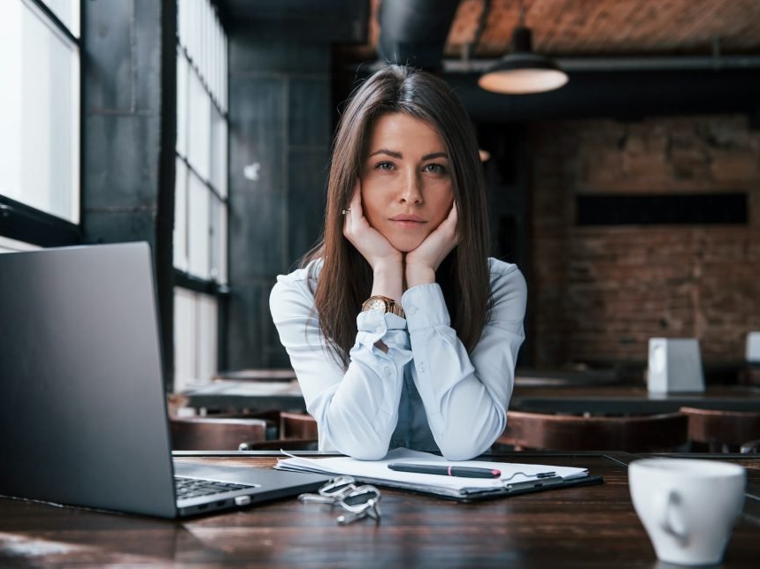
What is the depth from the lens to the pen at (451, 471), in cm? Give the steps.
Edges: (388, 466), (501, 474)
Physical size across the line of sight ≈ 14.6 cm
Size in pixels = √((501 − 388)² + (474 − 466)²) = 113 px
Focal length ≈ 860 px
Depth = focal length × physical size / size in pixels = 860 × 14.6 / 113 = 111.1 cm
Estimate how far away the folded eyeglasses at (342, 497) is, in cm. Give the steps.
Edges: (298, 497), (380, 497)
Physical size across the line of sight ≈ 9.2 cm
Size in pixels = 380 − 298 = 82 px
Depth = focal length × physical size / size in pixels = 860 × 9.2 / 82 = 96.5 cm
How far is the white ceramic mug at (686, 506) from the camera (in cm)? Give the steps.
Edges: (629, 492), (745, 492)
Physical size across the line of sight ≈ 9.5 cm
Size in pixels = 745 − 629 = 116 px
Depth = focal length × physical size / size in pixels = 860 × 9.5 / 116 = 70.4 cm
